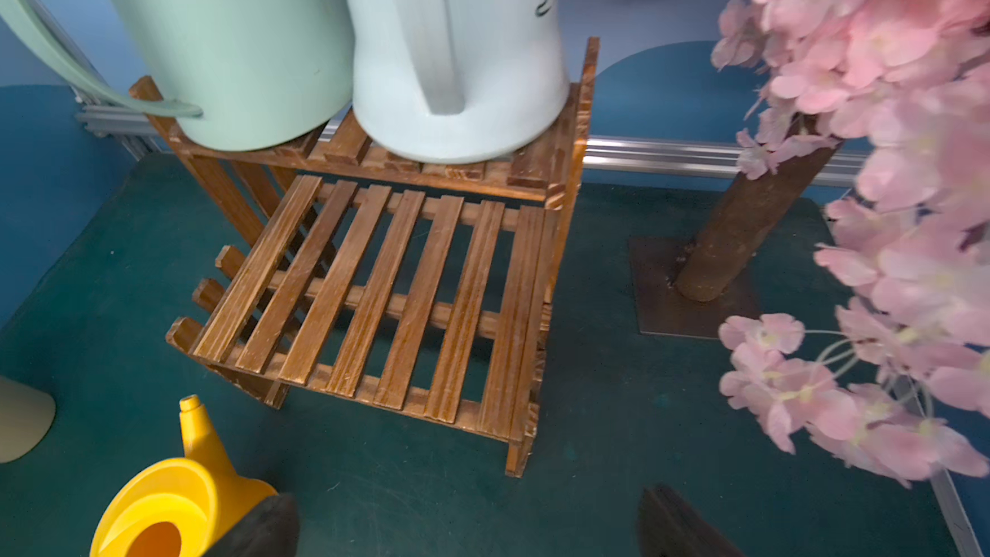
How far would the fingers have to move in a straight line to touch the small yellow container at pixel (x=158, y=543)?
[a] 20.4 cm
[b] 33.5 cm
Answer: [b]
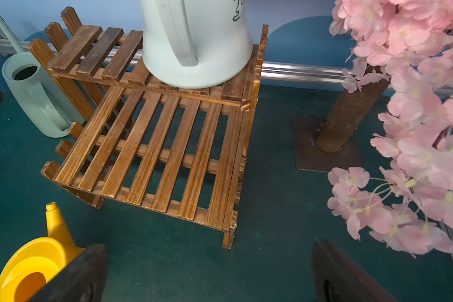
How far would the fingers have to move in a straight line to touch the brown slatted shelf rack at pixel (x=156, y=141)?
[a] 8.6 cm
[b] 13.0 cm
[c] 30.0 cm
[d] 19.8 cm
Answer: [c]
